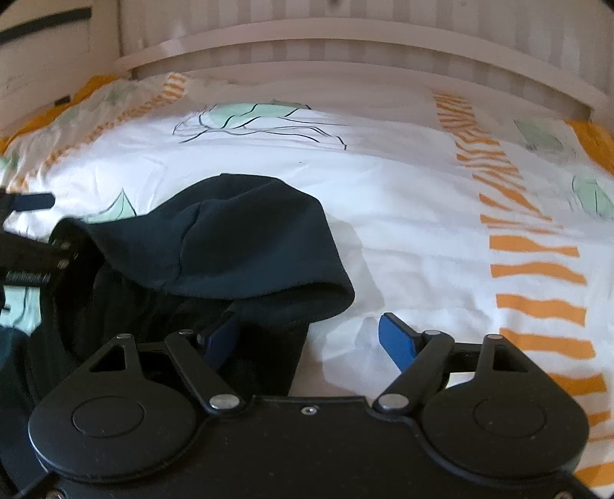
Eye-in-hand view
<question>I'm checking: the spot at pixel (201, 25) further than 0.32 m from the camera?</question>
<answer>yes</answer>
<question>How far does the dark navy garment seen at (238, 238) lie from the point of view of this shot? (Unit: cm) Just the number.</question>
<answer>16.7</answer>
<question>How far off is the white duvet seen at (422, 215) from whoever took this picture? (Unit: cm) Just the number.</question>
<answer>23.5</answer>
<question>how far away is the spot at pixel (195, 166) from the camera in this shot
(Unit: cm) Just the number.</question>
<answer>30.6</answer>
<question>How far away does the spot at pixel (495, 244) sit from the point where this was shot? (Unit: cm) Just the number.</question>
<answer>20.5</answer>
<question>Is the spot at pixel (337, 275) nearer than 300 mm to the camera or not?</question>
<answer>yes</answer>
